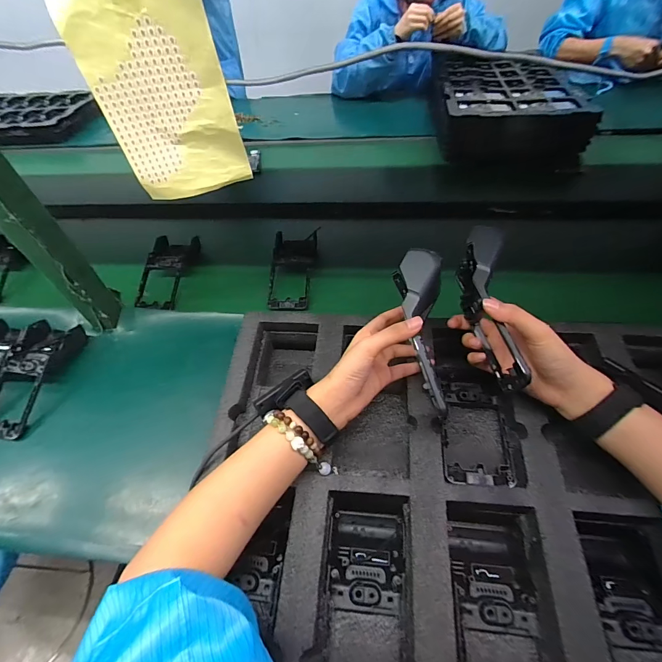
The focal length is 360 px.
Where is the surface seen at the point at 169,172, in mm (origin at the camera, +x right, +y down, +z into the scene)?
(-181, -178, 399)

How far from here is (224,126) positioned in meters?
0.37

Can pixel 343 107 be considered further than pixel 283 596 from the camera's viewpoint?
Yes

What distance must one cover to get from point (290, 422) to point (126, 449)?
0.964 ft

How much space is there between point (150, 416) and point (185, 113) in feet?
1.31

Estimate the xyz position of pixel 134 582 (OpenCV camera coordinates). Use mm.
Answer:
(-144, 184, 261)

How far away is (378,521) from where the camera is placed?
40.1 cm

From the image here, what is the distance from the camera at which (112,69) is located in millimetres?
324

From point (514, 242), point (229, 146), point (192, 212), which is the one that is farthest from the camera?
point (192, 212)

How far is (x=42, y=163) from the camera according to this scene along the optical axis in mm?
1009

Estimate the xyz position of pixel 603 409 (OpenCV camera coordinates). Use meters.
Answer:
(0.267, 0.077, 0.348)

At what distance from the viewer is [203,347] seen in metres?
0.58

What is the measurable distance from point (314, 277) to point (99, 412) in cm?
40.6

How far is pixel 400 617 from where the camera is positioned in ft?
1.03

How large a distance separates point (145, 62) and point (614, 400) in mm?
543

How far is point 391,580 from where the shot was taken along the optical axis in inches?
13.39

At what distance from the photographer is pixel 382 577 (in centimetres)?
34.2

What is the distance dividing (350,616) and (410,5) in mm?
1369

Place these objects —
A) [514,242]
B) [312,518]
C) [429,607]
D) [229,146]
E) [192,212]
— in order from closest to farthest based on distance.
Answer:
[429,607] < [312,518] < [229,146] < [514,242] < [192,212]

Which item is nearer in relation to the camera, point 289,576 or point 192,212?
point 289,576

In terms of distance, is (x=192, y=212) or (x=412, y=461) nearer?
(x=412, y=461)

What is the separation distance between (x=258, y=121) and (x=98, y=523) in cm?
109.2

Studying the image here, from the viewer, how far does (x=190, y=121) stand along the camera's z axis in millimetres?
366
